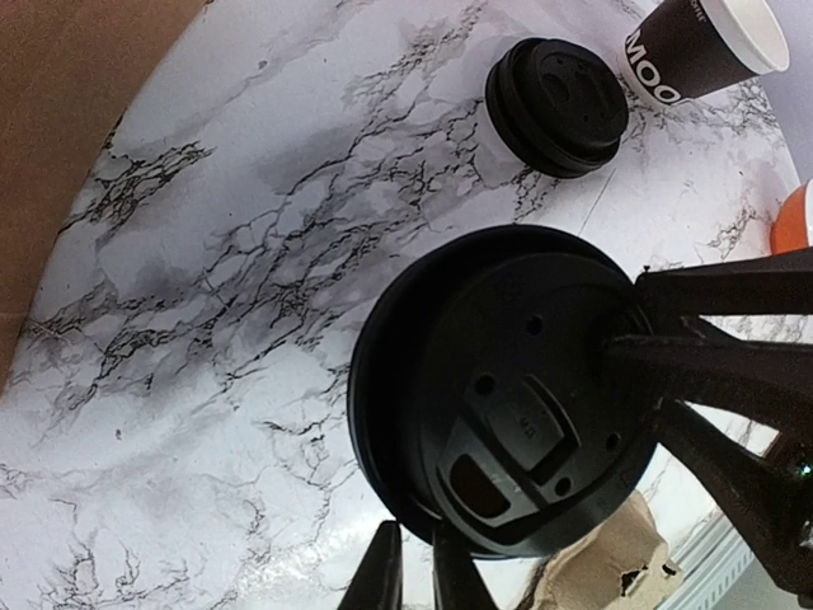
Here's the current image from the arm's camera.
Query: If I tell a helper to swap the cup near (695, 47) with the black lid near (554, 98), in which direction would they carry the cup near (695, 47) across the image, right or left?
(1) left (2) right
Result: 1
Query: Which gripper side, right or left, should face away from the black lid near (554, 98) for a sideways push, as the camera sees it?
(1) right (2) left
Result: 2
Query: If a perception system reported the cup near (695, 47)'s side relative to the gripper in the camera view with left and right swapped by a bug, which side would it report, right or left?
(1) left (2) right
Result: 1
